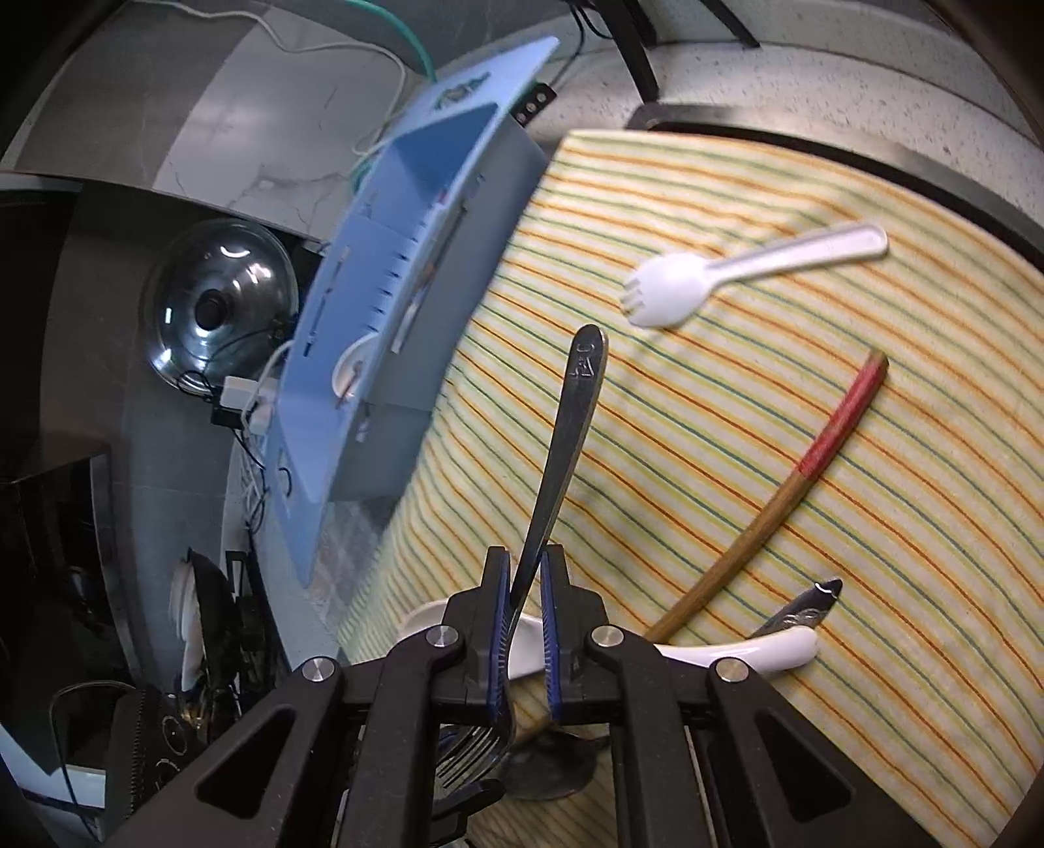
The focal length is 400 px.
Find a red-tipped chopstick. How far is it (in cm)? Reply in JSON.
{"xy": [783, 490], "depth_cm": 10.3}
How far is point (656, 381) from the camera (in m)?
0.14
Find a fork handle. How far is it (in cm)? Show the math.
Position in the image: (569, 456)
Edges: (535, 574), (595, 326)
Span in pixels = √((595 - 535)² + (574 - 326)²) = 255 px
Physical span ≈ 7.7 cm
Distance = focal length × physical span / span in pixels = 400 × 7.7 / 255 = 12.1 cm
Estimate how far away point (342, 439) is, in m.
0.20
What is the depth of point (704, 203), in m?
0.13
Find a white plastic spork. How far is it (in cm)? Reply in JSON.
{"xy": [717, 274], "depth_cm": 12.4}
